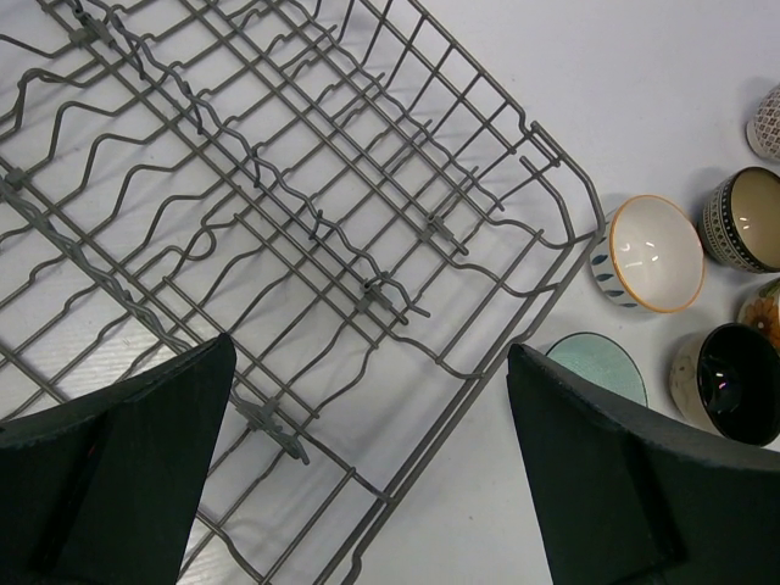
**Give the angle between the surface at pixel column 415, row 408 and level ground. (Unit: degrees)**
1

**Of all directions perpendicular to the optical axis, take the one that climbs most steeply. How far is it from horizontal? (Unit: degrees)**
22

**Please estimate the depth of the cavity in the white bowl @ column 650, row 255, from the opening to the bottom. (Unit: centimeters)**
4.8

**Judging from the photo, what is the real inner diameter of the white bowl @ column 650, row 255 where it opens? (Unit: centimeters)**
10.6

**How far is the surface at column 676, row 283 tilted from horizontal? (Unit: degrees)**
67

